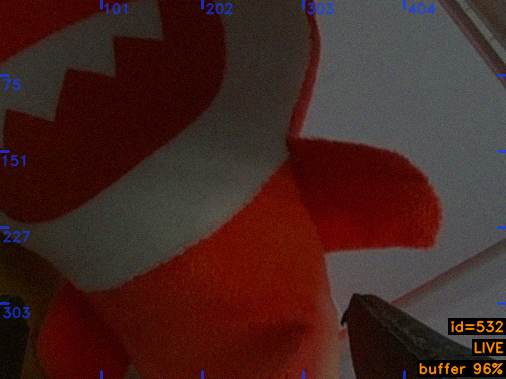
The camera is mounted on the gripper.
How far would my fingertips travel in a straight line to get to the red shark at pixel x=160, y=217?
24 millimeters
